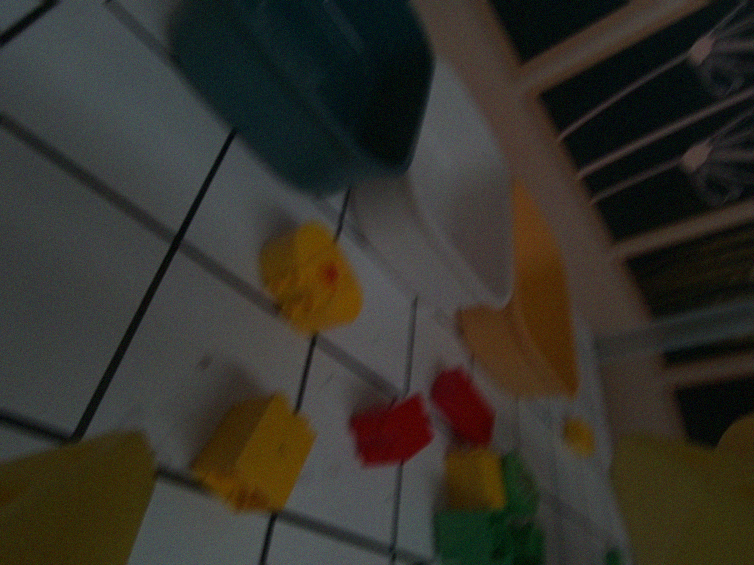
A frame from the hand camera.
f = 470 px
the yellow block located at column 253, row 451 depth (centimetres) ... 19.2
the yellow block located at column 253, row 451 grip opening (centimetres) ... 4.4
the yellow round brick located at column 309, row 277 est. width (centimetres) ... 4.9
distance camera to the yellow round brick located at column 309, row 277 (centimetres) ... 25.3
